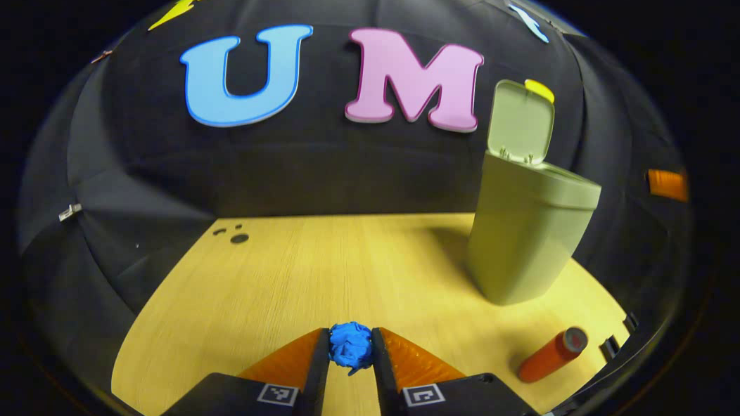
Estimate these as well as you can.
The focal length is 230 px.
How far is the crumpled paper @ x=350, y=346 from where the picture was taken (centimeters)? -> 10.8 centimeters.
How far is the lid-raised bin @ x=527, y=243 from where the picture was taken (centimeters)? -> 30.6 centimeters.
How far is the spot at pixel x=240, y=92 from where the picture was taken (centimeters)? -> 40.0 centimeters.
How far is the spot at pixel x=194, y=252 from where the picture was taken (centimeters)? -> 46.3 centimeters.
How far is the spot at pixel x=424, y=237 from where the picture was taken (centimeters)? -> 62.0 centimeters.
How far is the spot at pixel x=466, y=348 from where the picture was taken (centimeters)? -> 26.9 centimeters.
